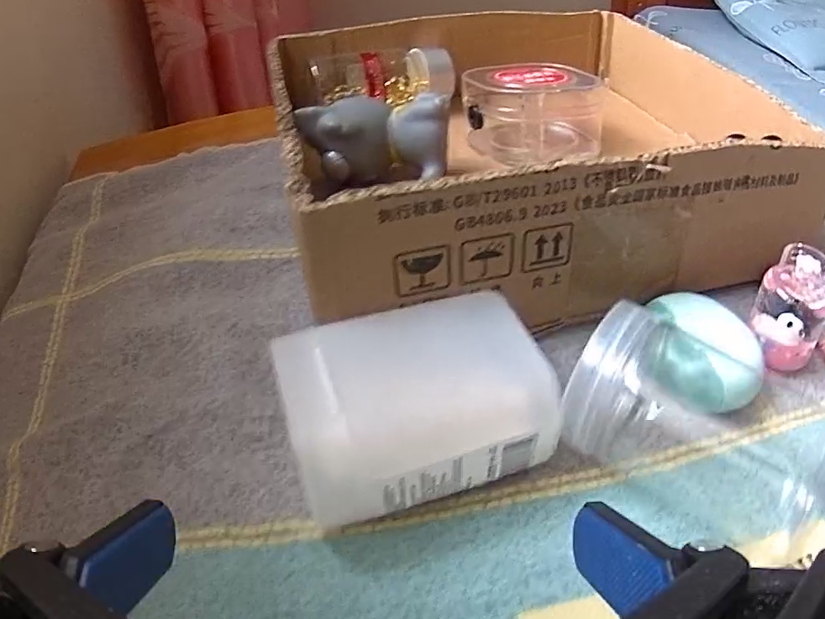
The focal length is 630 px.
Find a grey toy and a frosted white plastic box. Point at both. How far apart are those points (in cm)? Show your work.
Grey toy: pixel (355, 133), depth ≈ 28.3 cm
Frosted white plastic box: pixel (407, 406), depth ≈ 18.3 cm
Difference across the image ≈ 12.2 cm
Depth difference = 28.3 - 18.3 = 10.0 cm
Distance = sqrt(difference across the image^2 + depth difference^2) = sqrt(12.2^2 + 10.0^2) = 15.8 cm
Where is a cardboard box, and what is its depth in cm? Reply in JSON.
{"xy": [710, 175], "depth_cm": 21.4}
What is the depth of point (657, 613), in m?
0.073
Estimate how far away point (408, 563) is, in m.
0.190
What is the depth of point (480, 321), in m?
0.206
